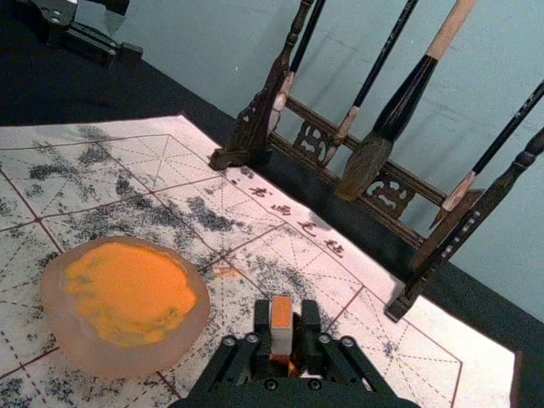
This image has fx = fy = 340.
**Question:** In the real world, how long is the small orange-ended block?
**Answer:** 2.5 centimeters

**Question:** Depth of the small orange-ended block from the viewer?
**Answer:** 15.1 centimeters

